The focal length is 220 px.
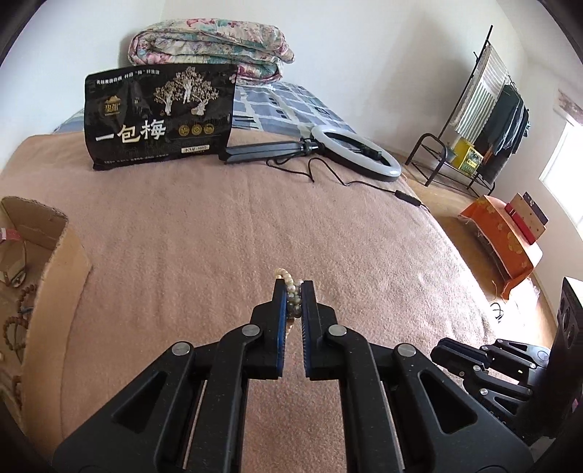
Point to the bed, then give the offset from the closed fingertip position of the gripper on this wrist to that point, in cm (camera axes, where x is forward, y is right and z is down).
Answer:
[218, 226], offset (11.1, -8.2, -3.8)

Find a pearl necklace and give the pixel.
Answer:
(294, 295)

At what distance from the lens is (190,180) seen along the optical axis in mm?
282

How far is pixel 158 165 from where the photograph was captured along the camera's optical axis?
28.3 centimetres

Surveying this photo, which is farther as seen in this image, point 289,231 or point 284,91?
point 284,91

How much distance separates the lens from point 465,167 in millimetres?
1618

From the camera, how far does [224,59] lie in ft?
2.400

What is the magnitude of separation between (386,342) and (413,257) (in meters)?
0.159

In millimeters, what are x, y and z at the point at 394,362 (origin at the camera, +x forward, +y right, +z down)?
(60, 34, 45)

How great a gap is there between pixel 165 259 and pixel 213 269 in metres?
0.049

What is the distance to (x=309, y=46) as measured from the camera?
1.096m

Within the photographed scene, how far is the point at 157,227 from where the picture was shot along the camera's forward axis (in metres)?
0.212

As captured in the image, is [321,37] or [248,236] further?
[321,37]

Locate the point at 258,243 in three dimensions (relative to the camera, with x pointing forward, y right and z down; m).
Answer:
(0.242, -0.037, 0.015)

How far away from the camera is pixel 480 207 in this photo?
116.7 cm

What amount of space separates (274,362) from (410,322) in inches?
8.75

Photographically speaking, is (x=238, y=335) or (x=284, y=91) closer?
(x=238, y=335)

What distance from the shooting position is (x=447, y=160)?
1575 millimetres

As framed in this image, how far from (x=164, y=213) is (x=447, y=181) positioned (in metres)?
2.578
